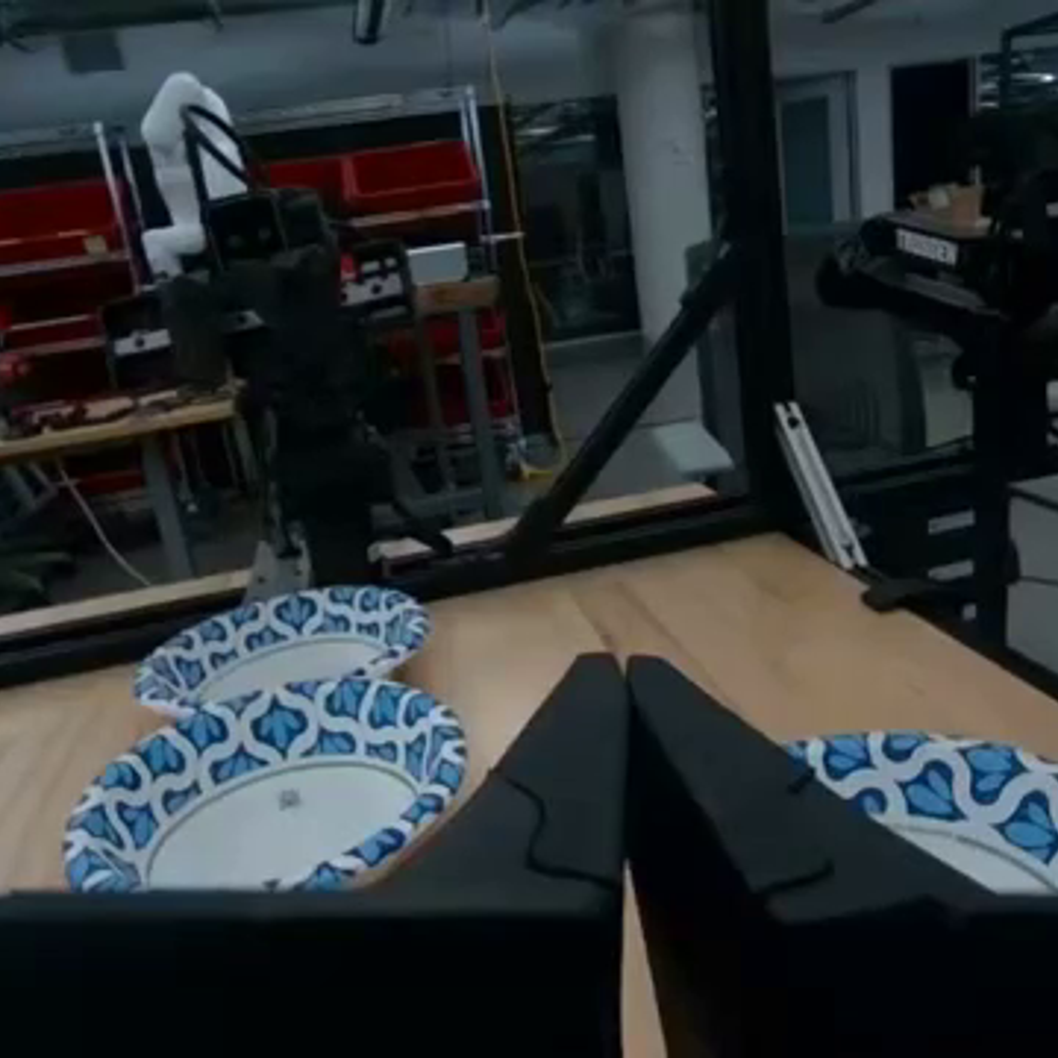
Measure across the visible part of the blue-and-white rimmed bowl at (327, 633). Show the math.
Actual size ≈ 17.9 cm
Edges: (138, 675), (426, 616)
Size in pixels = √((426 − 138)² + (675 − 616)²) = 294 px
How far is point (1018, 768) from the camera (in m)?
0.379
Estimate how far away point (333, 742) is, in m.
0.520
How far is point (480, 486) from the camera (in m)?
3.316
